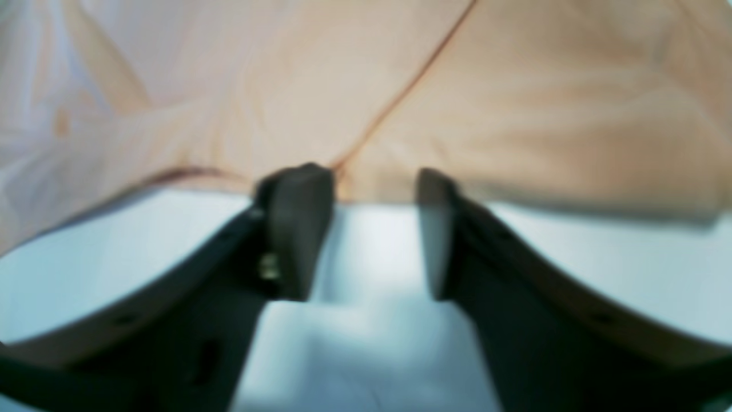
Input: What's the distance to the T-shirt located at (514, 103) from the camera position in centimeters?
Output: 14.2
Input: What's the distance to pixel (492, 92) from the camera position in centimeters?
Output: 14.5
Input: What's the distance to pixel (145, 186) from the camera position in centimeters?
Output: 18.8
